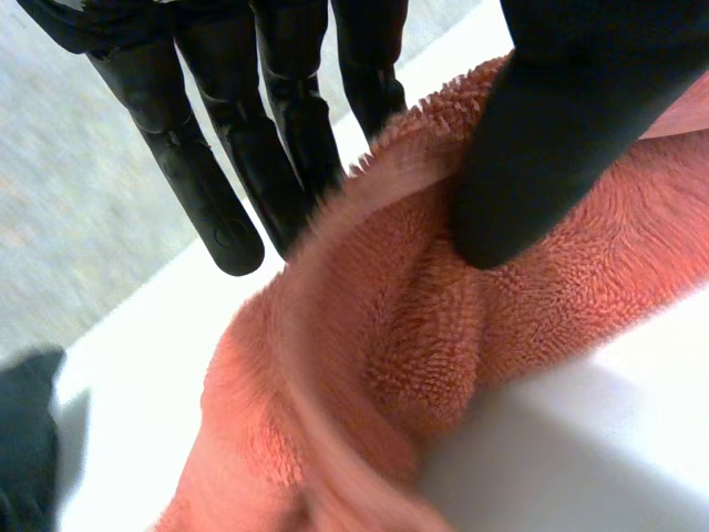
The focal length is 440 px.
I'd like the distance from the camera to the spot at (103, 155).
About 550 millimetres.
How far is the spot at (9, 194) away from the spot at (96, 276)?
Roughly 134 millimetres.
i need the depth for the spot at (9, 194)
Roughly 511 millimetres from the viewpoint.
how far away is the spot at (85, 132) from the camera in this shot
Close to 537 millimetres.
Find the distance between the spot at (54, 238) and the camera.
Its depth is about 540 millimetres.
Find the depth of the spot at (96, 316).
Estimated at 579 millimetres.
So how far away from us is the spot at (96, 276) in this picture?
It's 570 millimetres away.
